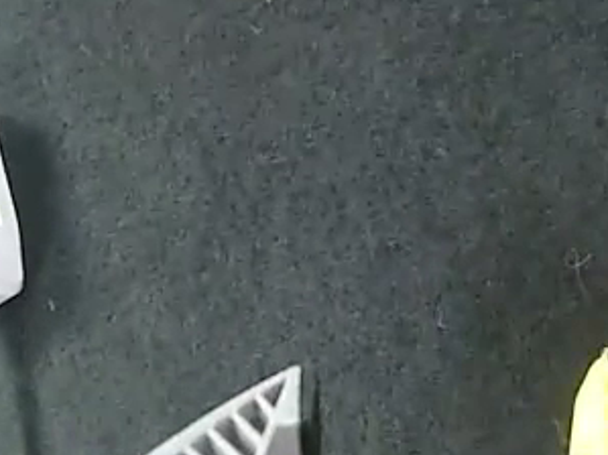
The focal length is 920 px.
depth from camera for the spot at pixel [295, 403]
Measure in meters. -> Maybe 0.12 m.
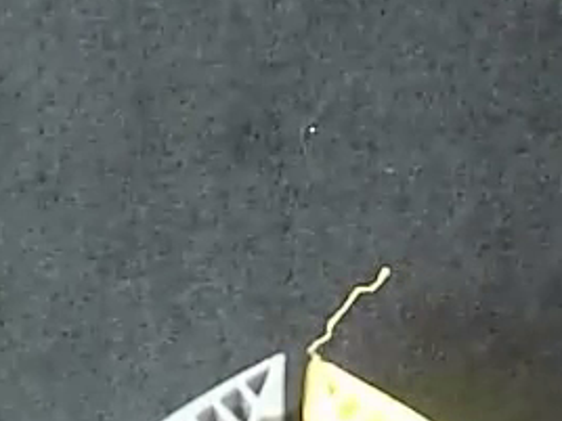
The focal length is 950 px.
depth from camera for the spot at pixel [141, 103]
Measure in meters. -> Maybe 0.17 m.
